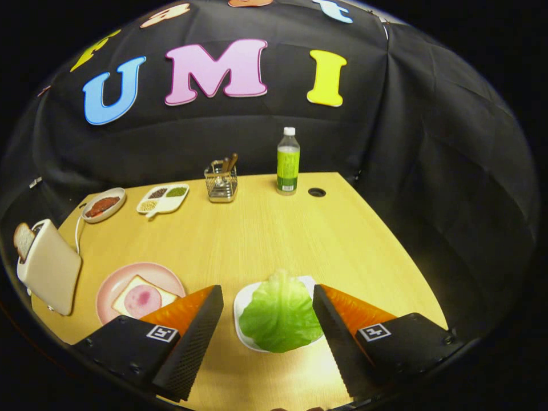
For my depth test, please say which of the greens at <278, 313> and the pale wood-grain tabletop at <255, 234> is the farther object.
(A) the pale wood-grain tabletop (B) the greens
(A)

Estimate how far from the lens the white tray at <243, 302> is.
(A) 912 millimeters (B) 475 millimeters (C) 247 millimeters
(C)

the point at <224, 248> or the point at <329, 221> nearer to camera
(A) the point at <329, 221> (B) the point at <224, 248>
(B)

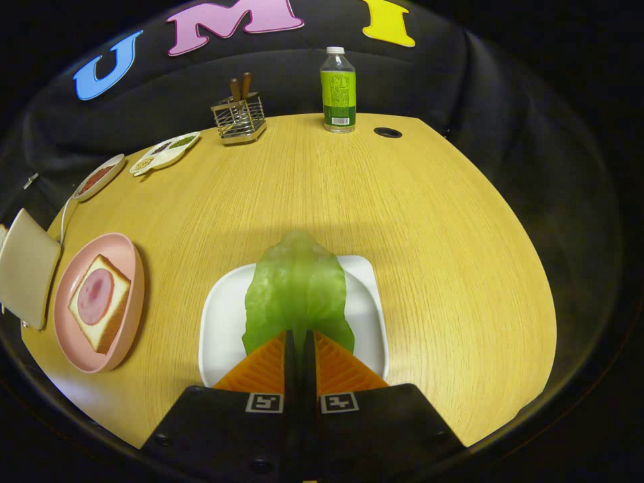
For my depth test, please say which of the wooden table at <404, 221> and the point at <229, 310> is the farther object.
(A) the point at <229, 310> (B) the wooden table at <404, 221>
(B)

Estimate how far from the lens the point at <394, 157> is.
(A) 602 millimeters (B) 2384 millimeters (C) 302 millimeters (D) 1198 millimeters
(C)

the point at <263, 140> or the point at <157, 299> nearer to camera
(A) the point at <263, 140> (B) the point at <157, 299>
(B)

